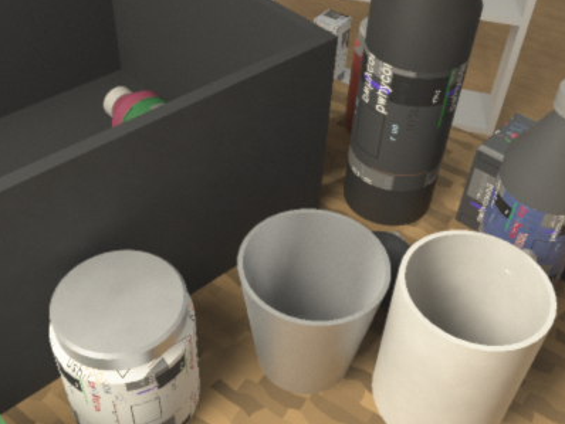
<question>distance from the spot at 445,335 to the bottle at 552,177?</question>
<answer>132 millimetres</answer>
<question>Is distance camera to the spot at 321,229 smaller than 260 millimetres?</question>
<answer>No</answer>
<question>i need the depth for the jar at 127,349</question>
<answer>350 millimetres</answer>
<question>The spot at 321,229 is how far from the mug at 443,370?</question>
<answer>122 millimetres</answer>
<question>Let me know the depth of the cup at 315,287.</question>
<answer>476 millimetres</answer>
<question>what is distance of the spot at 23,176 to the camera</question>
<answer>341 millimetres</answer>
